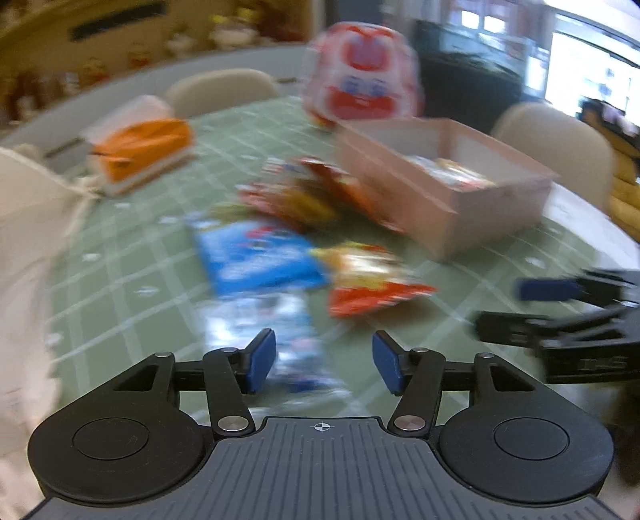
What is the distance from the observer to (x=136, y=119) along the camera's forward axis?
1.146 feet

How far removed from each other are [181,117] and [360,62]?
57.7 centimetres

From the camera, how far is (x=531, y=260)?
24.0 centimetres

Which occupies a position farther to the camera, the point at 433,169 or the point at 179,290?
the point at 433,169

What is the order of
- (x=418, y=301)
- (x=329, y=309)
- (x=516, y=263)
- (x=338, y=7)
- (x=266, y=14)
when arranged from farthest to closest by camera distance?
(x=338, y=7) → (x=266, y=14) → (x=516, y=263) → (x=418, y=301) → (x=329, y=309)

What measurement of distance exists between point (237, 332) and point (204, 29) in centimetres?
155.8

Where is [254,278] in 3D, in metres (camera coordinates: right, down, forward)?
(-0.047, 0.011, 0.212)

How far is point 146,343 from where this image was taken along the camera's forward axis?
0.589 ft

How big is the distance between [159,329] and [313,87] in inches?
17.82

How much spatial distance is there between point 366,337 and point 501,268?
147 millimetres

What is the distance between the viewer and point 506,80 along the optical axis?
4.609ft

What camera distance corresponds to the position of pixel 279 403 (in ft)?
0.50

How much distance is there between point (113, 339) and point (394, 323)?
0.20 metres

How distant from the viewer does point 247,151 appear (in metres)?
0.44

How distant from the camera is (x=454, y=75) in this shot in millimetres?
1693

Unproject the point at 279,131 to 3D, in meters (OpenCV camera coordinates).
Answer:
(-0.077, -0.246, 0.515)

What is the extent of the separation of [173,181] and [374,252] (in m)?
0.31

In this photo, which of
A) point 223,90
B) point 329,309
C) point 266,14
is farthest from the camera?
point 266,14

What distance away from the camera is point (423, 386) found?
0.248 ft

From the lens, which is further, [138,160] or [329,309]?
[138,160]

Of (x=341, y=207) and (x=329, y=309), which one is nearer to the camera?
(x=329, y=309)

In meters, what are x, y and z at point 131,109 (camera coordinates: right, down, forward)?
(-0.279, -0.228, 0.334)

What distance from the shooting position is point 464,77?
1634 mm
